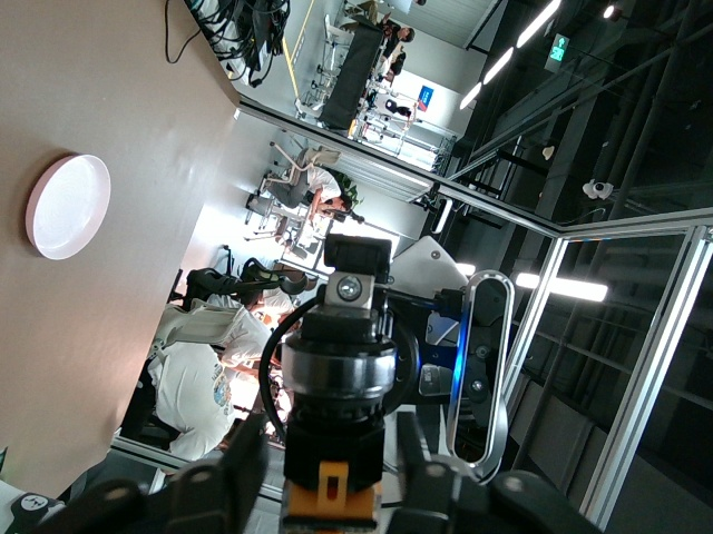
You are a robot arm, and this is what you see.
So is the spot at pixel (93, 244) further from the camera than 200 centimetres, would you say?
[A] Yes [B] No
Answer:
B
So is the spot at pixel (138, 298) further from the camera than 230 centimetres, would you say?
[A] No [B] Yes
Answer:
A
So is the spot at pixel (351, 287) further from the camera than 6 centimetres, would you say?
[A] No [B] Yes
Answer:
B
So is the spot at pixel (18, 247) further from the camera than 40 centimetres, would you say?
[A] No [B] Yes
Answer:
B
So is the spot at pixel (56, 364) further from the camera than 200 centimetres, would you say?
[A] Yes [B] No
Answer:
B
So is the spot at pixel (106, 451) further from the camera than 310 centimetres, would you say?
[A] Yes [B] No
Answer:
B
